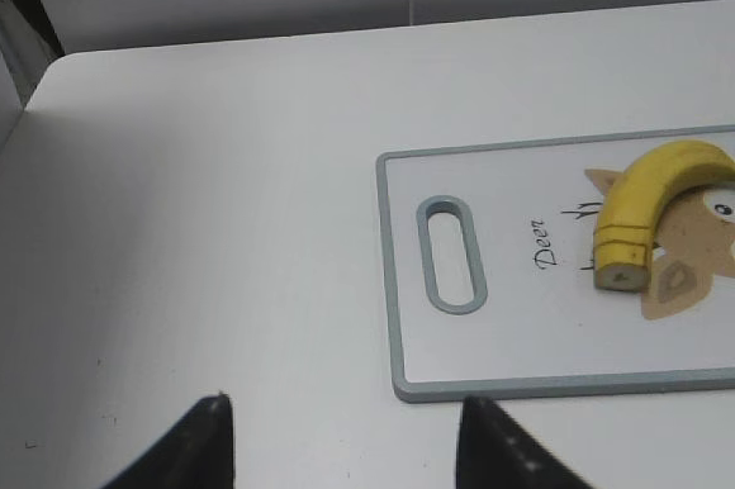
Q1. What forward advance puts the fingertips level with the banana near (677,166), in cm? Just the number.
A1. 32.8

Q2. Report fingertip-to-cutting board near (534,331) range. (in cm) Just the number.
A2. 30.1

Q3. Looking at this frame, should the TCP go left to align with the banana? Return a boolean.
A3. False

